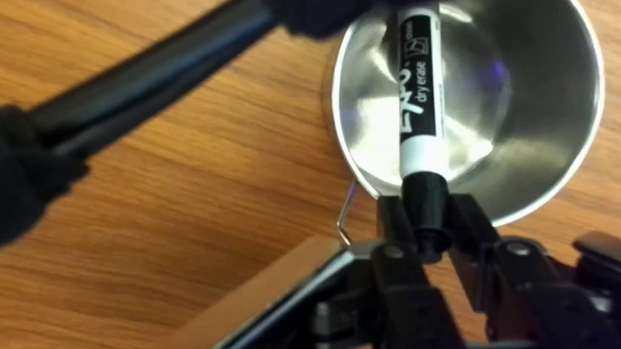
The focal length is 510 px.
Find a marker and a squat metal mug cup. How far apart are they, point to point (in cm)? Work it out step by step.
Marker: at (422, 153), depth ~ 16.8 cm
Squat metal mug cup: at (521, 49), depth ~ 21.8 cm
Difference across the image ~ 6.8 cm
Depth difference = 21.8 - 16.8 = 5.0 cm
Distance = sqrt(difference across the image**2 + depth difference**2) = sqrt(6.8**2 + 5.0**2) = 8.4 cm
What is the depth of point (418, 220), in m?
0.153
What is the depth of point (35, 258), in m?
0.230
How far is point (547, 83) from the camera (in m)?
0.212
